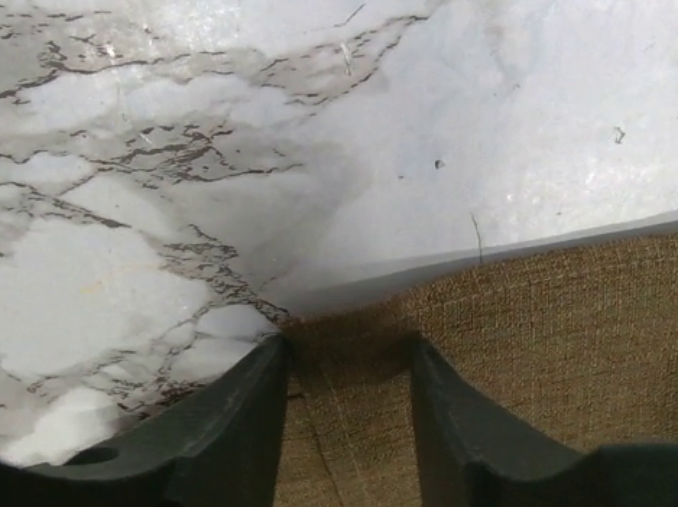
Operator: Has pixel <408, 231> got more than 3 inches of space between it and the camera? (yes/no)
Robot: yes
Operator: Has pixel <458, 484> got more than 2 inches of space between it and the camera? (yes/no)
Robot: yes
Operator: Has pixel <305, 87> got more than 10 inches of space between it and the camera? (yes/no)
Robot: no
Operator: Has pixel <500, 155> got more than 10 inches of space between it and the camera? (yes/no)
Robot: no
